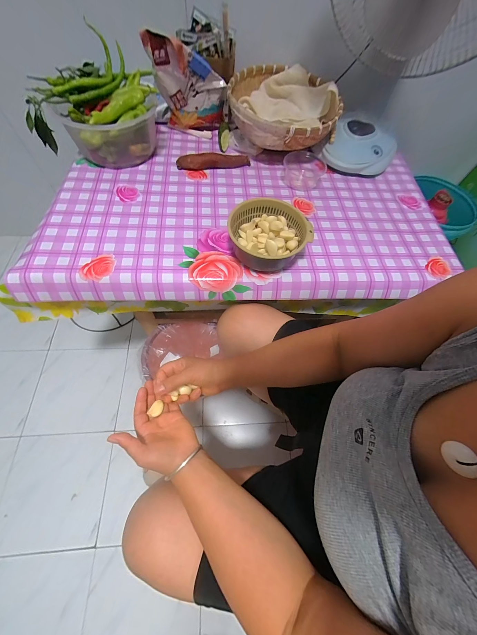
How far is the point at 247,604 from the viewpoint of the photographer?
24.8cm

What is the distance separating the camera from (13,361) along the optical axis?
89.5 centimetres

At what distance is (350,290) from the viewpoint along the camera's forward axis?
1.657 ft

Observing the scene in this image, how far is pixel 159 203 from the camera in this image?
21.70 inches

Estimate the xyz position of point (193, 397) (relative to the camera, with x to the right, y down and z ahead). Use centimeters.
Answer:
(-7.9, 14.1, 41.3)

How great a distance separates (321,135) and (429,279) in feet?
1.465

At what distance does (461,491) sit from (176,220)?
58.7 cm

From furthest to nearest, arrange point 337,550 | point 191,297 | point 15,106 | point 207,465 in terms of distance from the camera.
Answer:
point 15,106 > point 191,297 > point 207,465 > point 337,550

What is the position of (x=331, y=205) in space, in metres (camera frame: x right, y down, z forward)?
(0.240, -0.289, 0.601)

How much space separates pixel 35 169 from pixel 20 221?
321 millimetres

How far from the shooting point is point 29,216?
1.058 metres

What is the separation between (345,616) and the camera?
21.1 centimetres

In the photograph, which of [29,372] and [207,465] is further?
[29,372]

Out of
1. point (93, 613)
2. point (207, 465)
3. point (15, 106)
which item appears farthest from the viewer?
point (15, 106)

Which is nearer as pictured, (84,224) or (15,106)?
(84,224)

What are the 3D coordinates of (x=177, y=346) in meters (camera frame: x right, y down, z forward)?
(-0.181, 0.087, 0.689)

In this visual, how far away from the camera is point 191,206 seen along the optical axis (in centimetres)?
55.7

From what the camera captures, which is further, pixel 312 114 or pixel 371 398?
pixel 312 114

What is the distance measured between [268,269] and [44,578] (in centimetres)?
102.6

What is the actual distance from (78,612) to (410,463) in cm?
96.0

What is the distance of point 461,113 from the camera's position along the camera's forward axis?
80.2 centimetres

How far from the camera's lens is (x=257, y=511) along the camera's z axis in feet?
1.028

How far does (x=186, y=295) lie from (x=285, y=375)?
252mm
